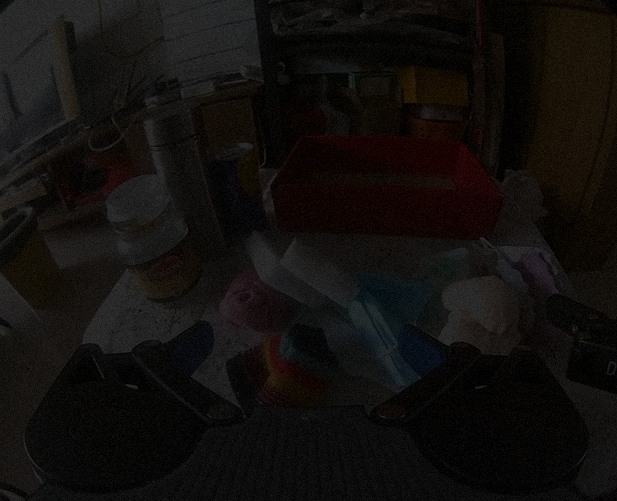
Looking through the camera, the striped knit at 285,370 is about 185 mm away.
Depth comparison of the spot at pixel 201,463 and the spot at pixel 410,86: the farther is the spot at pixel 410,86.
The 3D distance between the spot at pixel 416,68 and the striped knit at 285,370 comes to 761 mm.
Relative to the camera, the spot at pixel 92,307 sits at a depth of 634 mm.
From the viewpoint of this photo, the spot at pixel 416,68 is 588 mm away.
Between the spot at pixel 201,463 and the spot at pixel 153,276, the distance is 236 mm.
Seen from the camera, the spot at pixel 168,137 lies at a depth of 224 mm.
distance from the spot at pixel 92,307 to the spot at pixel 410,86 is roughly 1062 mm
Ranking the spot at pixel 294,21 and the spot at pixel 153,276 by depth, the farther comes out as the spot at pixel 294,21.
